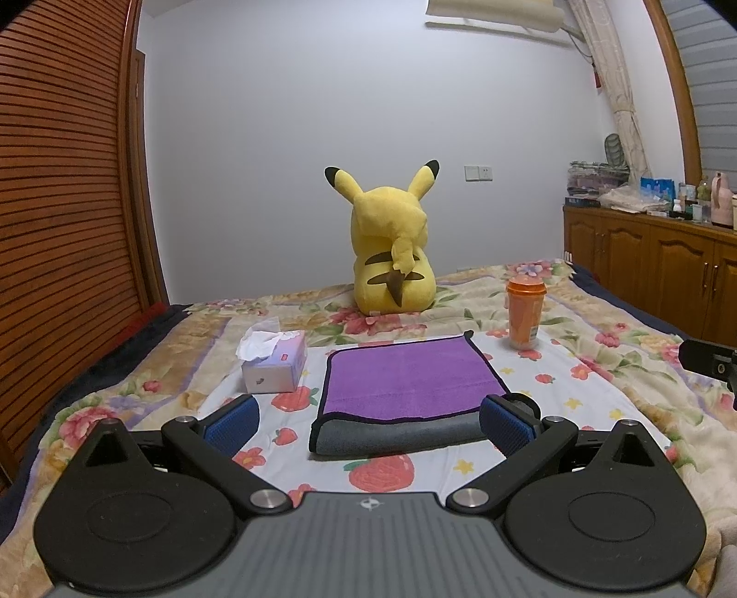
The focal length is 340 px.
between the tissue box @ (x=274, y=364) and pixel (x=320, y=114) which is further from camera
pixel (x=320, y=114)
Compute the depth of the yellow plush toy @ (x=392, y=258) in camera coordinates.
about 92 cm
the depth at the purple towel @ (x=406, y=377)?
about 58 cm
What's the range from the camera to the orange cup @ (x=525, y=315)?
about 62 cm
